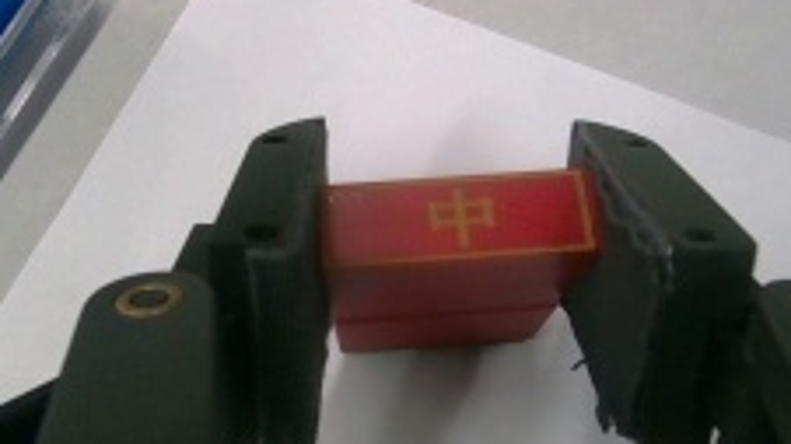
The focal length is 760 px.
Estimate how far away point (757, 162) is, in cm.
13.4
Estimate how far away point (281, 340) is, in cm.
8.3
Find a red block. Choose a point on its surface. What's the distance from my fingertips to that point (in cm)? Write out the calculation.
Where the fingertips would meet: pixel (429, 226), depth ≈ 10.8 cm
Red block: pixel (453, 249), depth ≈ 9.7 cm
Forward = object depth − fingertip depth = 9.7 − 10.8 = -1.1 cm
Right of the fingertips ≈ 0.3 cm
Down from the fingertips ≈ 0.3 cm
Total distance = √(forward² + right² + down²) = √((-1.1)² + 0.3² + 0.3²) = 1.2 cm
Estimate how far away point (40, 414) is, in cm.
7.6
